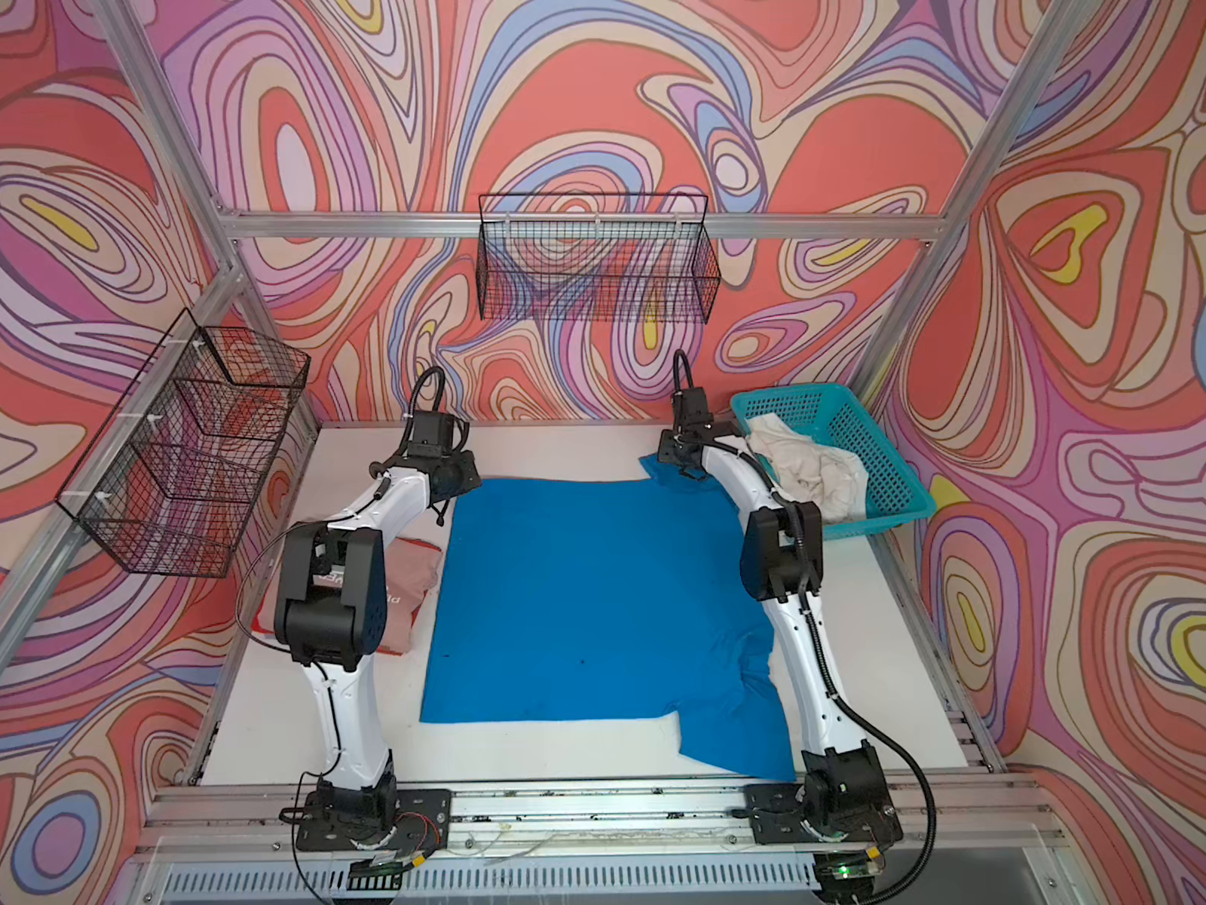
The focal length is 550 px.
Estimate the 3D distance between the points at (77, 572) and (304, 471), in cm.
55.0
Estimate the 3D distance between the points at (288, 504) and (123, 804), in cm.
57.0
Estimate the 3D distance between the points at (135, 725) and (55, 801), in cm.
13.1
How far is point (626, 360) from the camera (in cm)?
117.6
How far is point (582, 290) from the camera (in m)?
1.051
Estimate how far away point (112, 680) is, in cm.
70.4
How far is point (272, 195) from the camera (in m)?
0.899
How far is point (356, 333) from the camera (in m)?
1.102
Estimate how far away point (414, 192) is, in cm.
91.0
